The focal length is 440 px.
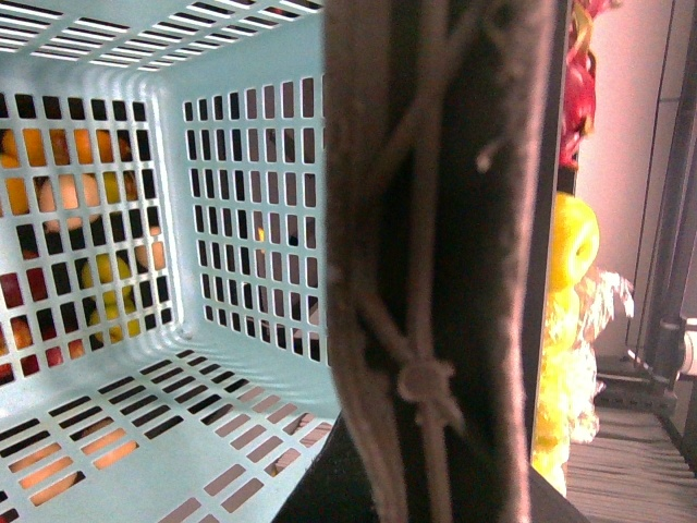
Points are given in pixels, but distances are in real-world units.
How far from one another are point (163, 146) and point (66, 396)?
0.189 metres

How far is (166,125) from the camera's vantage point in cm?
32.1

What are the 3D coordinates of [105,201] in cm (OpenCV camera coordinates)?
(-16.6, -4.6, 29.5)

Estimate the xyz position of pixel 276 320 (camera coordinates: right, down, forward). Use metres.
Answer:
(-0.053, 0.039, 0.322)

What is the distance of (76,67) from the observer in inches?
10.57

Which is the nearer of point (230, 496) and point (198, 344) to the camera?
point (230, 496)

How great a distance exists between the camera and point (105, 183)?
29.3cm

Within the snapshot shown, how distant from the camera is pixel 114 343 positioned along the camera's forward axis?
1.049ft

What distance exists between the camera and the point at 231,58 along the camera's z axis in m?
0.271

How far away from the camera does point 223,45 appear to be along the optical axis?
266mm

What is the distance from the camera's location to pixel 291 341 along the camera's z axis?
32.0 centimetres

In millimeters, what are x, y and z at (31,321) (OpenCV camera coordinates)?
(-198, 34, 269)

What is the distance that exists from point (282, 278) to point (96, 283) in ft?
0.413

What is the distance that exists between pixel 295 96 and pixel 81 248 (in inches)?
6.86

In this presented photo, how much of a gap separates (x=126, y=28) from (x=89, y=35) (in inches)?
0.85

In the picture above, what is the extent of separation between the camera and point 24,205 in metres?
0.257

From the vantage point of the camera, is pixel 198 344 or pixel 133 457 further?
pixel 198 344

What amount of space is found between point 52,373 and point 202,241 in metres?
0.138

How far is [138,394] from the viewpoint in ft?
0.984

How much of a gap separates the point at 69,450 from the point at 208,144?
0.219 m
